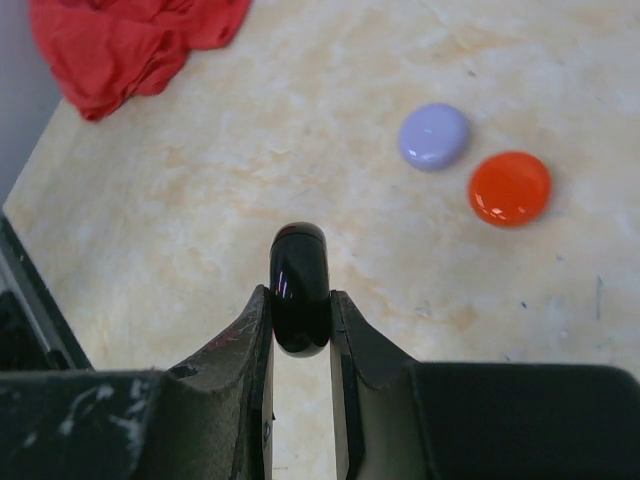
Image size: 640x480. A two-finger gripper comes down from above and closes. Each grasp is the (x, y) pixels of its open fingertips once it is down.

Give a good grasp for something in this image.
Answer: [[393, 166], [482, 115]]

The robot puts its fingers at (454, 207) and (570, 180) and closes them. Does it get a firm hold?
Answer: Yes

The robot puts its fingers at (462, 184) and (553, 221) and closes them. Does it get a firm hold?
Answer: Yes

